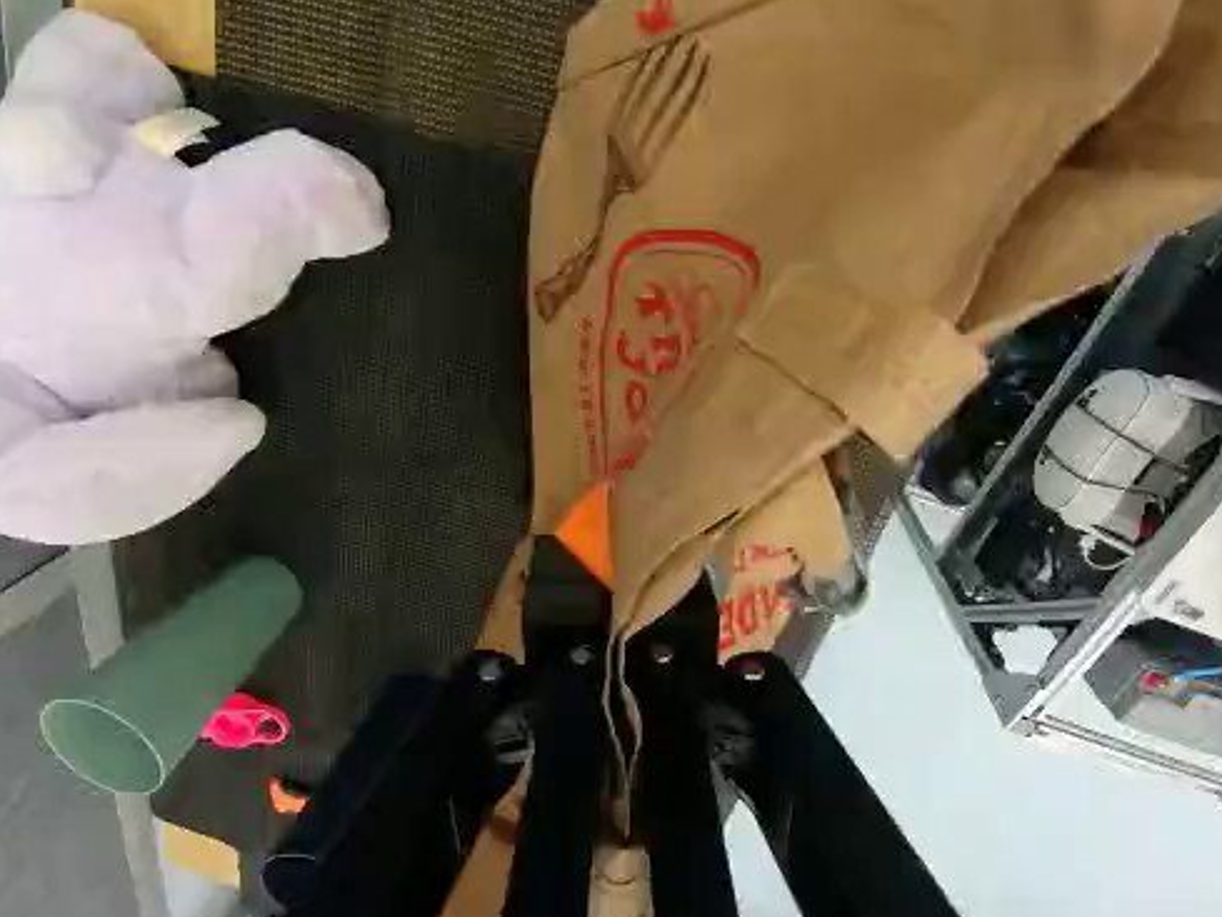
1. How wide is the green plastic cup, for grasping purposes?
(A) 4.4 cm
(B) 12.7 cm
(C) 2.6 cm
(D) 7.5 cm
D
